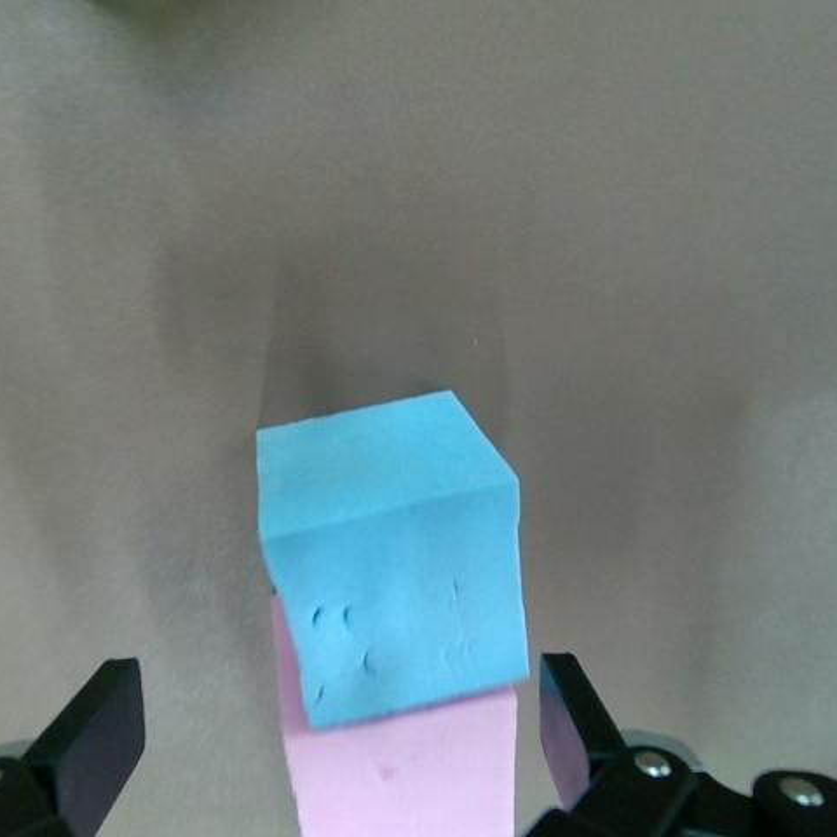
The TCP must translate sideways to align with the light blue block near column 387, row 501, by 11 mm to the right.
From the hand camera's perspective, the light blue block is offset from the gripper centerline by 44 mm up.
